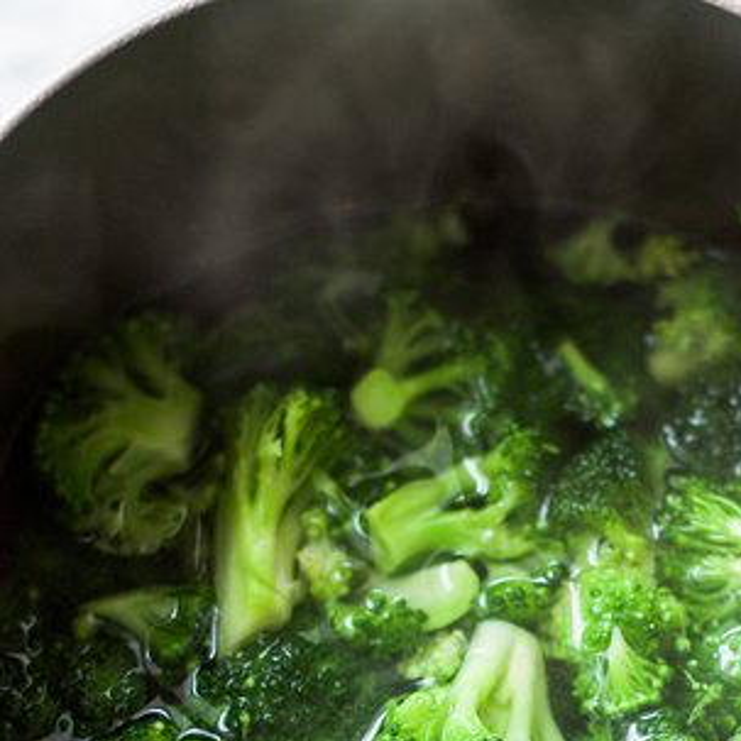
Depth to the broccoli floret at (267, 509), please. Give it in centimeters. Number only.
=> 66.7
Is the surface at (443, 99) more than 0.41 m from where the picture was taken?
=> Yes
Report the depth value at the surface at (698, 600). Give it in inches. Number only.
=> 26.0
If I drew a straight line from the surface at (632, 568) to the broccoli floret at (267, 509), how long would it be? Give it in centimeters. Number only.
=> 8.5
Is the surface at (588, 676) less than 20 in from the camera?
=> No
